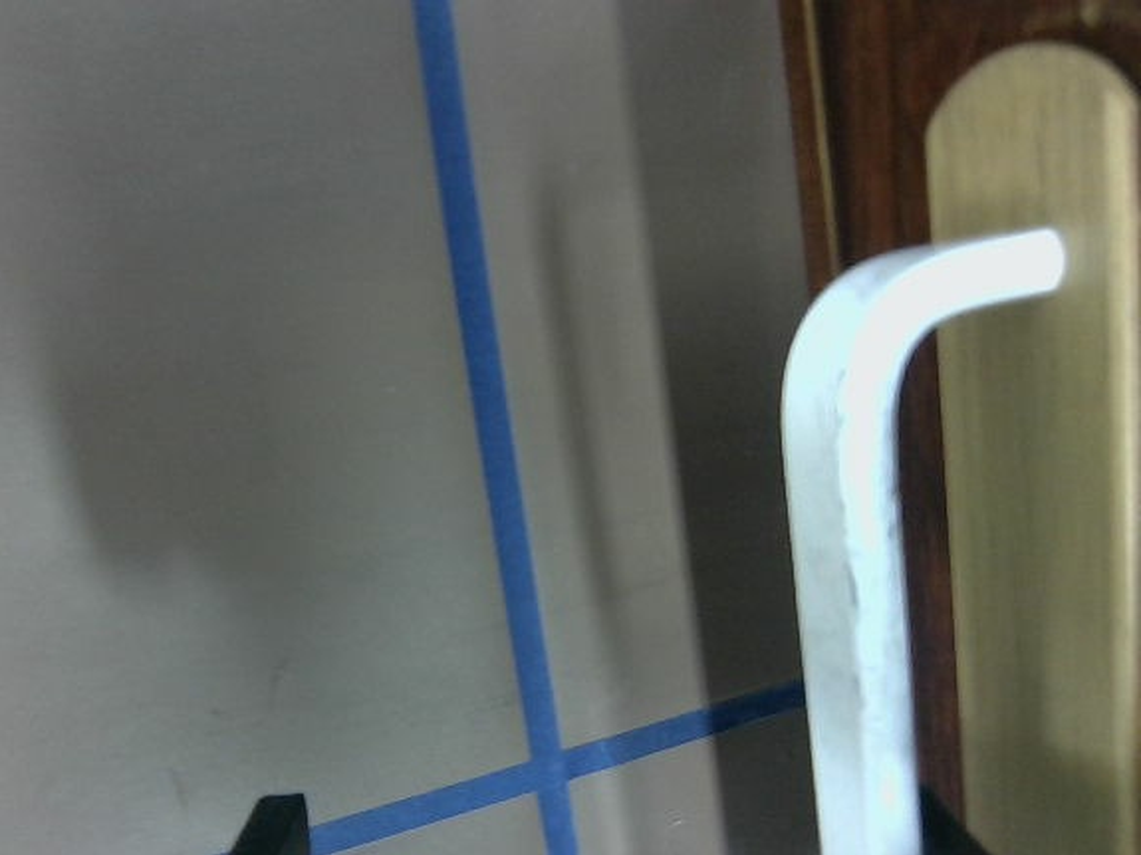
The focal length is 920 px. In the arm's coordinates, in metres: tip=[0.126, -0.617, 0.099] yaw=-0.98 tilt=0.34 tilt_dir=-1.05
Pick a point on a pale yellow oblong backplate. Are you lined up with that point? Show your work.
Pale yellow oblong backplate: pixel (1032, 137)
Going straight down, the gripper lands at: (434, 637)
Gap right in the image ≈ 0.060 m
Gap up in the image ≈ 0.109 m
Image right, in the arm's axes = (cos(yaw), sin(yaw)) = (cos(-0.98), sin(-0.98)) = (0.557, -0.830)
Image up, in the arm's axes = (-sin(yaw), cos(yaw)) = (0.830, 0.557)
Move = gap right × image right + gap up × image up = 0.060 × (0.557, -0.830) + 0.109 × (0.830, 0.557) = (0.124, 0.011) m
Target = tip + move = (0.126, -0.617) + (0.124, 0.011) = (0.250, -0.606) m
Distance to move = √(0.124² + 0.011²) = 0.124 m
Lined up (within 0.02 m)? 0.124 ≥ 0.02, so no
